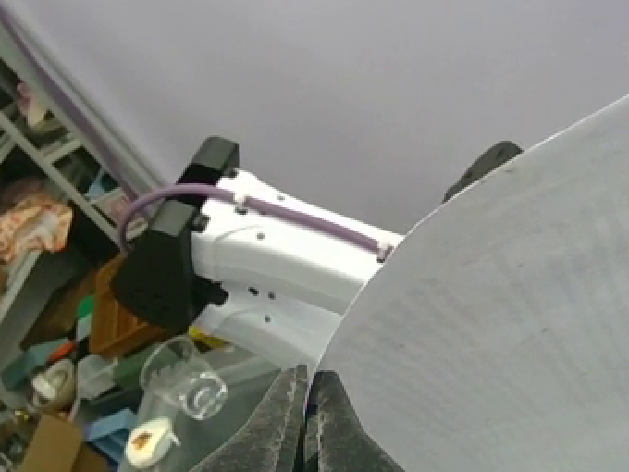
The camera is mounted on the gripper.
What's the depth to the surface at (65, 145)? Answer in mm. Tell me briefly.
Around 2542mm.

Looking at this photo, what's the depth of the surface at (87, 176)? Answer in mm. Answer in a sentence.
It's roughly 2755mm from the lens.

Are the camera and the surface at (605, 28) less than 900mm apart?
Yes

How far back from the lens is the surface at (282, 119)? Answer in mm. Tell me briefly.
About 761mm.

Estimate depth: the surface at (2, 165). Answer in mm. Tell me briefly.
Somewhere near 2774mm.

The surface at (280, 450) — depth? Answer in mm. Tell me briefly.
Depth: 96mm.

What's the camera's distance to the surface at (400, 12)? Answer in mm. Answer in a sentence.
I'd estimate 674mm.

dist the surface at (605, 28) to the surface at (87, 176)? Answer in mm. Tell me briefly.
Looks like 2369mm.

